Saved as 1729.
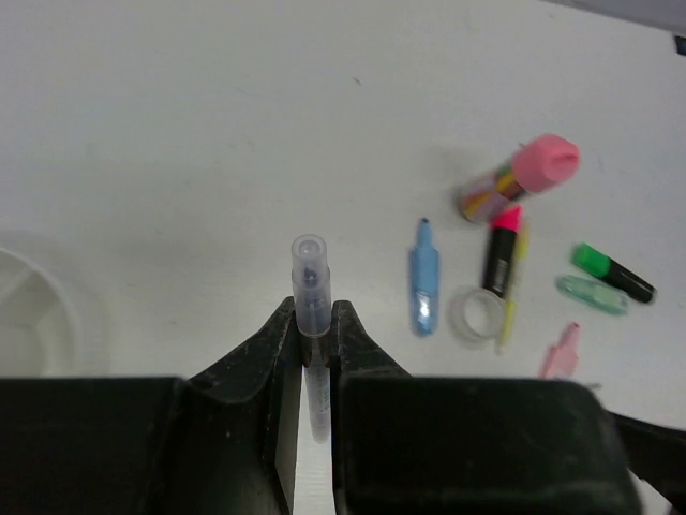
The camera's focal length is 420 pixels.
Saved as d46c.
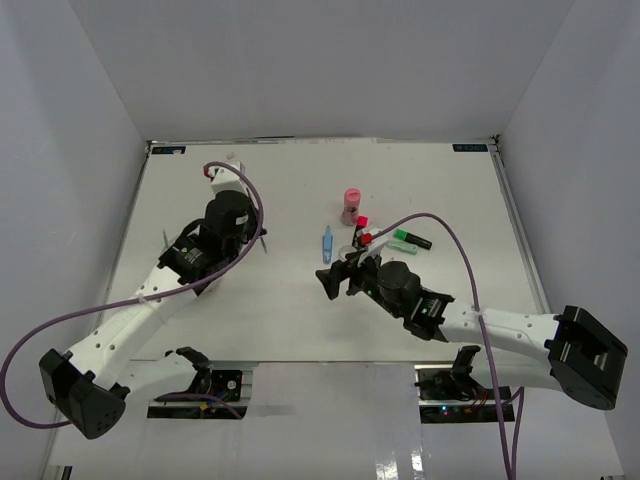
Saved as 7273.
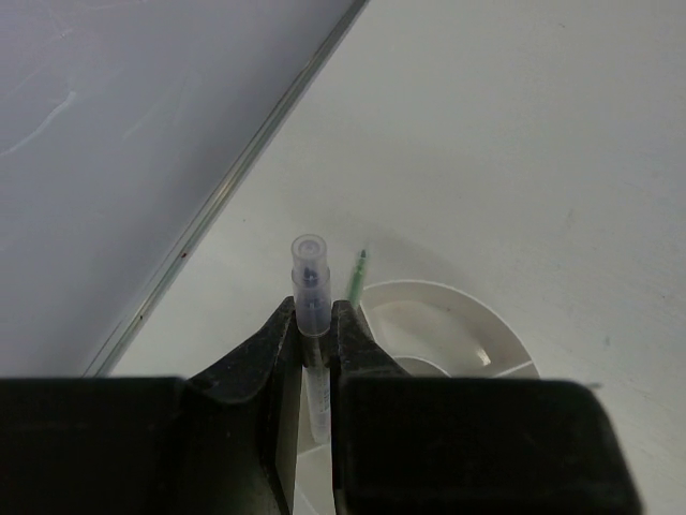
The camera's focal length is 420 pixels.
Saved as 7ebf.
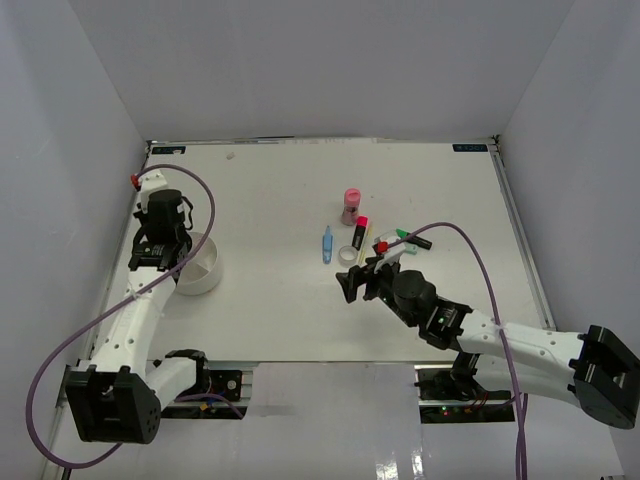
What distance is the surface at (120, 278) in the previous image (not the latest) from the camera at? 15.5 inches.
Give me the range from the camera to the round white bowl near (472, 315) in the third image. 10.3 inches.
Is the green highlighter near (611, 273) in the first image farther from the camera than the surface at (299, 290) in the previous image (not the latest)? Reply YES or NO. YES.
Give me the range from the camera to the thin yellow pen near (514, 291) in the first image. 17.5 inches.
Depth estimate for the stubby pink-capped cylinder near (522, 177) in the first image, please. 13.9 inches.
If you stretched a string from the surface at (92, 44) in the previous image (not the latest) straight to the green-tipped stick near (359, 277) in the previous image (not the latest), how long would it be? 9.5 inches.
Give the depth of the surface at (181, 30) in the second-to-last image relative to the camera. 12.2 inches.
